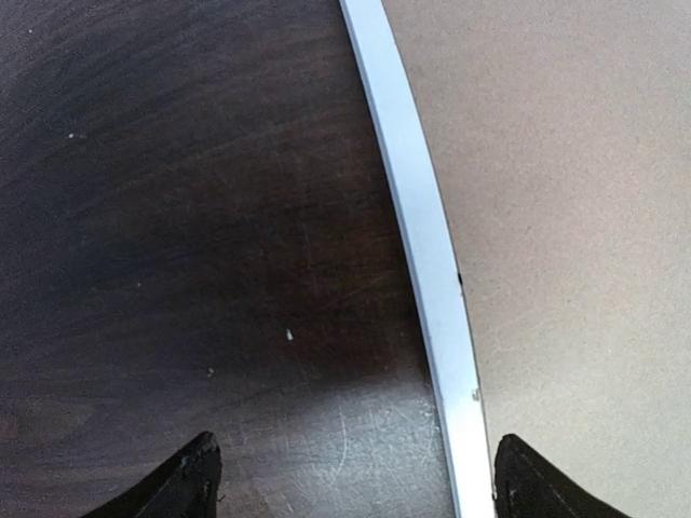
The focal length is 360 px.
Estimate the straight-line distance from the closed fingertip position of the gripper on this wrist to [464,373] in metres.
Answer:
0.057

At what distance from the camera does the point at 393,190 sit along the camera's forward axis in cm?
13.8

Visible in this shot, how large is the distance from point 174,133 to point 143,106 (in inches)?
1.01

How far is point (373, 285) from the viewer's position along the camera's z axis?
144 millimetres

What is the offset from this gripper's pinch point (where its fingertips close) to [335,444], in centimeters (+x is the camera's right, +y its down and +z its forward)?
(-0.9, 2.2, 5.1)

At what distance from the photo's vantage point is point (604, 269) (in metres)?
0.140

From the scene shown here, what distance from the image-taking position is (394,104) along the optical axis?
0.428 feet

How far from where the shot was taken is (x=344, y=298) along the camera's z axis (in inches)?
5.65

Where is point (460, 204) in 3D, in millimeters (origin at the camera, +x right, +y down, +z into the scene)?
(42, -26, 139)

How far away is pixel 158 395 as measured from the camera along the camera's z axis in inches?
5.63

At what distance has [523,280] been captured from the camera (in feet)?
0.451

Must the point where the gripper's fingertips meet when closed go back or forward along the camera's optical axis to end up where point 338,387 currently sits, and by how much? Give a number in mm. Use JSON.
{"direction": "forward", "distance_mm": 51}

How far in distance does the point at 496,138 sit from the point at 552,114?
3.5cm

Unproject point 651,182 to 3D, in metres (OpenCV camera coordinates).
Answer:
(0.154, -0.045, 0.142)

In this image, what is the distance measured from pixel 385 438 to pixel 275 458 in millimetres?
50

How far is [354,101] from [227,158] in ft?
0.193

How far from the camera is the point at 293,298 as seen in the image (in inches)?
5.64

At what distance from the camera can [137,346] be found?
14.2cm

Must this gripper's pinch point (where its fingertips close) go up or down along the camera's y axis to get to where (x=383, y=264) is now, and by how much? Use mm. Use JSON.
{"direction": "up", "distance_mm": 55}

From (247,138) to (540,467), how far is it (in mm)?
153

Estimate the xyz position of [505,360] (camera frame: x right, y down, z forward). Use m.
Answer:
(0.061, 0.037, 0.136)

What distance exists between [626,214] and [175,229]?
0.208 metres
